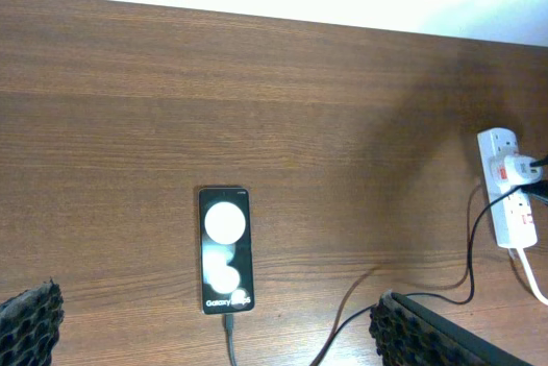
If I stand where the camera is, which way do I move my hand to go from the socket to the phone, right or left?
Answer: left
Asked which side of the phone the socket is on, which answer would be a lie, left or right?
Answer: left
